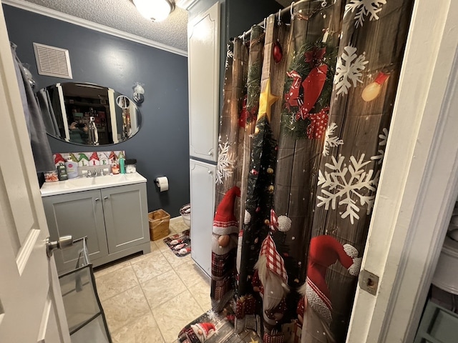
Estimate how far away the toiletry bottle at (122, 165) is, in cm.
218.6
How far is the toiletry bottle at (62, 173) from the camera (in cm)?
188.3
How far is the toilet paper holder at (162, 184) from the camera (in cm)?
255.3
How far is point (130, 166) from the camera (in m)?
2.24
